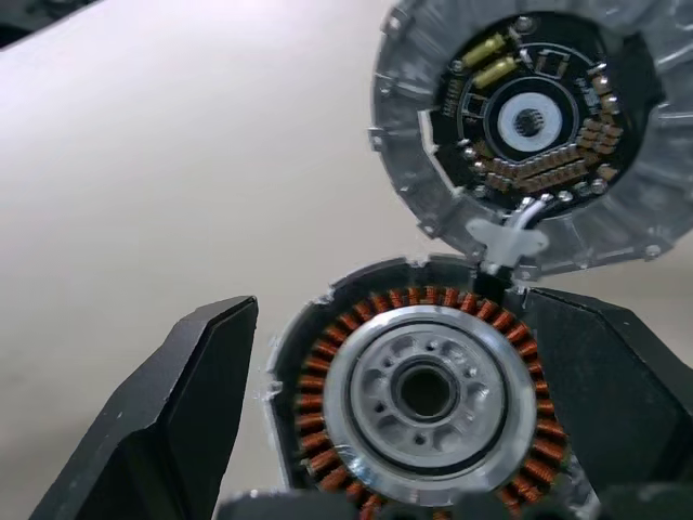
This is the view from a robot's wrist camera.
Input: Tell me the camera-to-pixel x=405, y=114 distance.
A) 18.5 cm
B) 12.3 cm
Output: B) 12.3 cm
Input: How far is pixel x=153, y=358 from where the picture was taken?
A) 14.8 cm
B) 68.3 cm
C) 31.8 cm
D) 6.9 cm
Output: D) 6.9 cm
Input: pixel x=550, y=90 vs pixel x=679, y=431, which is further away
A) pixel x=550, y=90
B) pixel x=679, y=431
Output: A) pixel x=550, y=90
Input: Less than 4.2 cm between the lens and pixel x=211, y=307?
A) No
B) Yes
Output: A) No
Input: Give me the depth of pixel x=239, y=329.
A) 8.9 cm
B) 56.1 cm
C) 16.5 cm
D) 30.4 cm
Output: A) 8.9 cm
